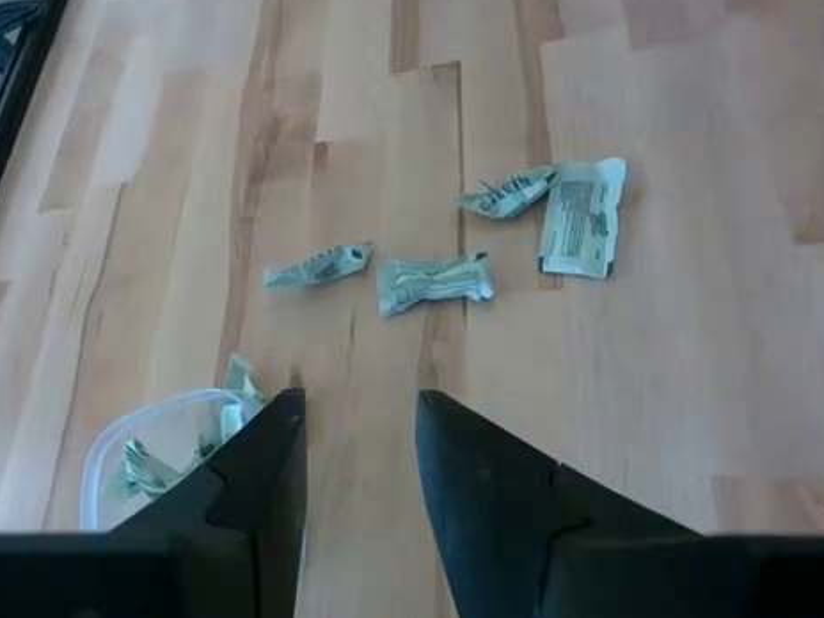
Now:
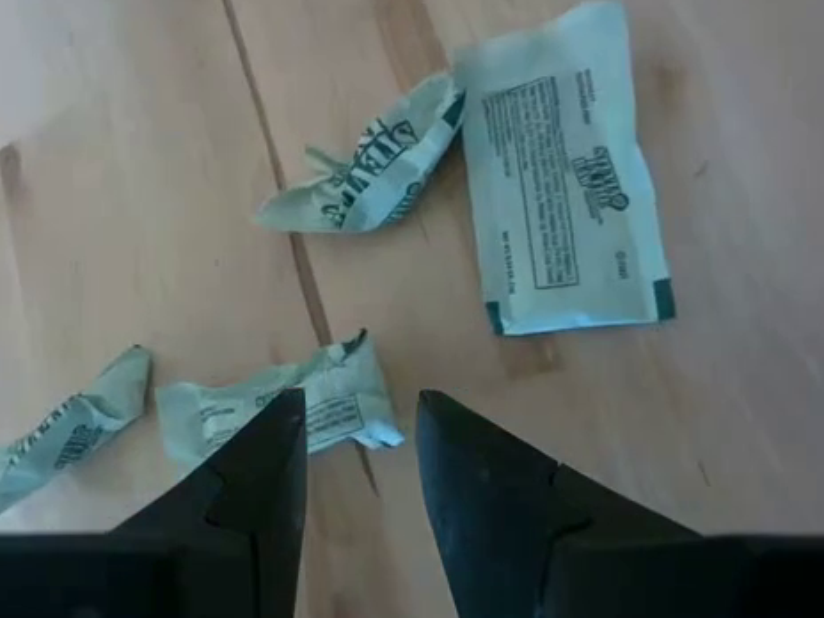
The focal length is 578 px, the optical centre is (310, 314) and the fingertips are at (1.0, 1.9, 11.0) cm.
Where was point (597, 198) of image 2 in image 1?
[596, 228]
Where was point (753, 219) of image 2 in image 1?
[652, 252]
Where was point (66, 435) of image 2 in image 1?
[323, 266]
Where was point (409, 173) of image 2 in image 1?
[523, 197]
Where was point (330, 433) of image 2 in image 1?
[459, 283]
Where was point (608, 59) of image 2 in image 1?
[615, 181]
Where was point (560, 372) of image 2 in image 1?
[561, 291]
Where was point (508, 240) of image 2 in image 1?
[555, 235]
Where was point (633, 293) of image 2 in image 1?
[599, 265]
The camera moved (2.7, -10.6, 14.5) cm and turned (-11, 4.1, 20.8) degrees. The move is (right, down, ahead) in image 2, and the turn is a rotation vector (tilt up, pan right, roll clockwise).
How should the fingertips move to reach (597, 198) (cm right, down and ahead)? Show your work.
Match in image 1: (596, 228)
Lens distortion: small
Without the rotation = (596, 228) rotated by (11, -4.1, -20.8) degrees = (493, 22)
Shift in y = 22 - 198 = -176 px
Pixels from centre = 22 - 314 = -292 px
Depth = (focal length * move down - pixels from centre * move ahead) / shift = (578 * (-10.6) - (-292) * 14.5) / (-176) = (-6126.8 - (-4234)) / (-176) = -1892.8 / (-176) = 10.8 cm
Right of the camera = (x - centre x) * depth / focal length = (597 - 310) * 10.8 / 578 = 5.4 cm
Down from the camera = (y - centre y) * depth / focal length = (198 - 314) * 10.8 / 578 = -2.2 cm
Offset = (right, down, depth) - fingertips = (5.4, -2.2, 10.8) - (1.0, 1.9, 11.0) = (4.4, -4.1, -0.2) cm
If I closed now, would that point be between the fingertips? no
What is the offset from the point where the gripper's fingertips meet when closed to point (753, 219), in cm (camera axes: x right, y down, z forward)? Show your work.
Match in image 1: (652, 252)
Lens distortion: small
Without the rotation = (652, 252) rotated by (11, -4.1, -20.8) degrees = (553, 28)
Shift in x = 553 - 753 = -200 px
Pixels from centre = 553 - 310 = 243 px
Depth = (focal length * move right - pixels from centre * move ahead) / shift = (578 * 2.7 - 243 * 14.5) / (-200) = (1560.6 - 3523.5) / (-200) = -1962.9 / (-200) = 9.8 cm
Right of the camera = (x - centre x) * depth / focal length = (753 - 310) * 9.8 / 578 = 7.5 cm
Down from the camera = (y - centre y) * depth / focal length = (219 - 314) * 9.8 / 578 = -1.6 cm
Offset = (right, down, depth) - fingertips = (7.5, -1.6, 9.8) - (1.0, 1.9, 11.0) = (6.5, -3.5, -1.2) cm
If I closed now, would that point be between the fingertips? no
